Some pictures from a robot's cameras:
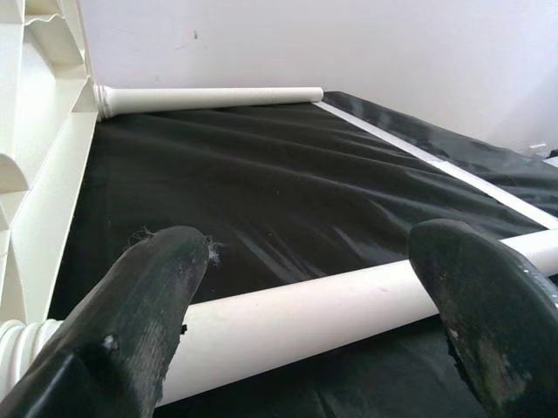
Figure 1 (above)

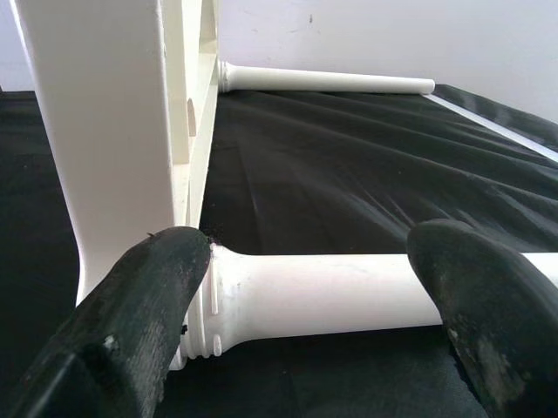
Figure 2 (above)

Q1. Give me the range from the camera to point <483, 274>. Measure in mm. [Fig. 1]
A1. 71

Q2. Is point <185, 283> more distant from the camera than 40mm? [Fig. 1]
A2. yep

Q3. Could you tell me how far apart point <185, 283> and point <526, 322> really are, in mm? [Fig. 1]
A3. 69

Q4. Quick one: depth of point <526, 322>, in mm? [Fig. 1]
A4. 61

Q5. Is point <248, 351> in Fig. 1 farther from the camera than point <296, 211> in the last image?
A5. nope

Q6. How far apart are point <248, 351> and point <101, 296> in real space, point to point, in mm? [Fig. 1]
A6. 129

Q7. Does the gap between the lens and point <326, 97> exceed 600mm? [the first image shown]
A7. yep

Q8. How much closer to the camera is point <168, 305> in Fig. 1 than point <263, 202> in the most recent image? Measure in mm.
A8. 276

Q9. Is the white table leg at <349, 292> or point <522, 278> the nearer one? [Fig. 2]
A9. point <522, 278>

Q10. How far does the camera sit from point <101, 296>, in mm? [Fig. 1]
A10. 62

